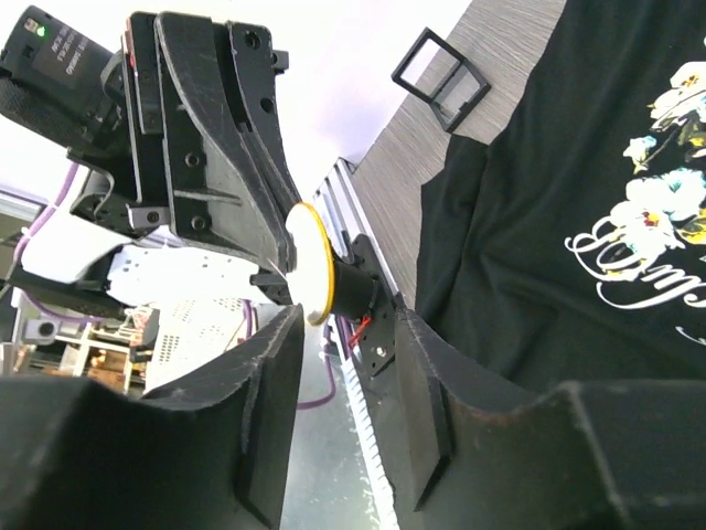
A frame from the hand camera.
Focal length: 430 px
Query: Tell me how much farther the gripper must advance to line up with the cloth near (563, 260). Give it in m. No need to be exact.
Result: It's 0.14m.
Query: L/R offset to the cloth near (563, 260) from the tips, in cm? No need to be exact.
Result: 16cm right, more or less.
